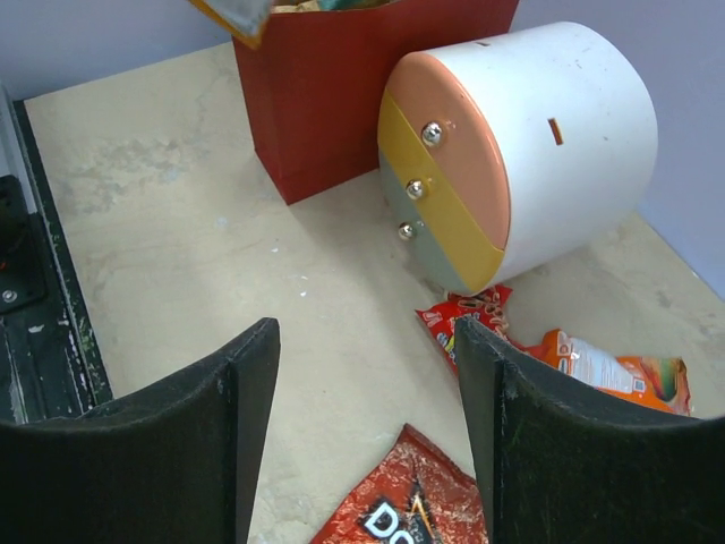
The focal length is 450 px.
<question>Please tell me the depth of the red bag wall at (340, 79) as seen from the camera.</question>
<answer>43.7 cm</answer>
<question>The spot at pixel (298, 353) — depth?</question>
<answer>50.5 cm</answer>
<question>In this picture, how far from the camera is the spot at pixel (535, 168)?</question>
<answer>34.7 cm</answer>
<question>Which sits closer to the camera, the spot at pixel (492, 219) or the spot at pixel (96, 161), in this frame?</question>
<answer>The spot at pixel (492, 219)</answer>
